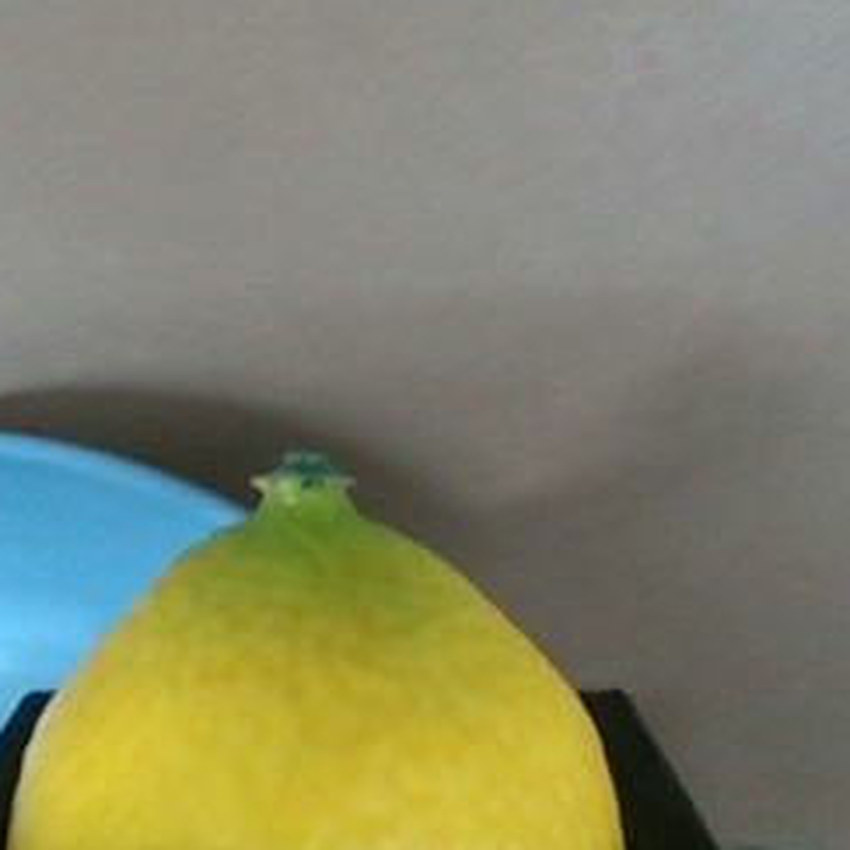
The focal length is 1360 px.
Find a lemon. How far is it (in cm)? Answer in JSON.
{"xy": [316, 827], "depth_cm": 10.6}
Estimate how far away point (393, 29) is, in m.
0.213
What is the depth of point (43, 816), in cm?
11.5
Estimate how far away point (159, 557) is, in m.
0.203
